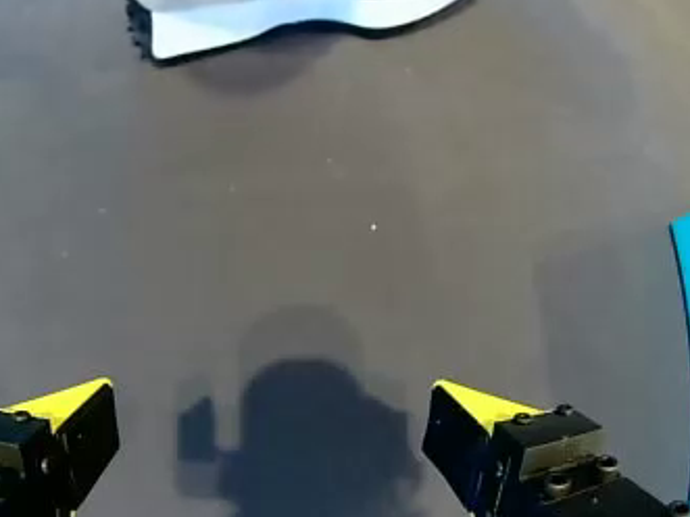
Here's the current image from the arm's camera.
Looking at this photo, would you say the surface at x=144, y=249 is nearer to the camera than the surface at x=559, y=457? True or false? -> false
What is the distance between the camera and the surface at x=455, y=215? Answer in a sentence. -> The surface at x=455, y=215 sits about 0.263 meters away.
Measure the straight-line distance from the surface at x=455, y=215 to the surface at x=255, y=105. Tell me briefly. -> About 0.144 meters.
Depth to the surface at x=459, y=96, please. Answer in a sentence. -> It's about 0.281 meters away.
